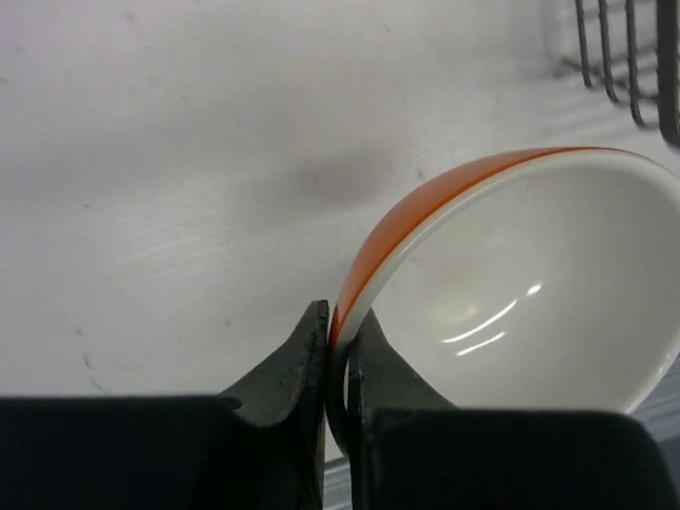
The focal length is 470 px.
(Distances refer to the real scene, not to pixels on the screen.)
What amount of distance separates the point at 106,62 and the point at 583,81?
0.913 feet

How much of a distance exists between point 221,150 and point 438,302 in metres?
0.167

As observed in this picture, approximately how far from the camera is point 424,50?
0.889ft

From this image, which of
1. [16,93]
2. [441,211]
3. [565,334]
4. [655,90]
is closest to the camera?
[441,211]

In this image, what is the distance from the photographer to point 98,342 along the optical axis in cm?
31.6

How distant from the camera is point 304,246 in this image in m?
0.307

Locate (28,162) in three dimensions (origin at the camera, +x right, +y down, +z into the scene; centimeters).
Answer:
(-17.2, -5.1, 26.9)

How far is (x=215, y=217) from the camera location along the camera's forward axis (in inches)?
11.55

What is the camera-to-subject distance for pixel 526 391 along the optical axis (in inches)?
6.85

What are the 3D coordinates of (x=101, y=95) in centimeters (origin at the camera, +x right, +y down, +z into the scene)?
(-12.8, -8.6, 26.1)

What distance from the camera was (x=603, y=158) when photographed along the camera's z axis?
0.355ft

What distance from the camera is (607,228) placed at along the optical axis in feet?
0.472

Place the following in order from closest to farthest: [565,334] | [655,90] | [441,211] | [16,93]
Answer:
[441,211] → [565,334] → [16,93] → [655,90]

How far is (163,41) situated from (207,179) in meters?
0.076

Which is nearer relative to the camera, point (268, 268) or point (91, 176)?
point (91, 176)

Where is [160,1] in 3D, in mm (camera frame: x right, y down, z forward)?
(-92, -130, 247)

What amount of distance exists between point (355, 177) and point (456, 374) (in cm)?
15.5

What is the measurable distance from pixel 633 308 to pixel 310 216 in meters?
0.192

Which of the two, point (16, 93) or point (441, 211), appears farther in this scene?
point (16, 93)

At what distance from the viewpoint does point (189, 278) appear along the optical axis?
30.6 centimetres

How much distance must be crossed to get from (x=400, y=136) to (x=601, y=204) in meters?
0.166

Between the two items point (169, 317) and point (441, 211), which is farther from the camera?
point (169, 317)

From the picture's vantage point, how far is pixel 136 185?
281mm
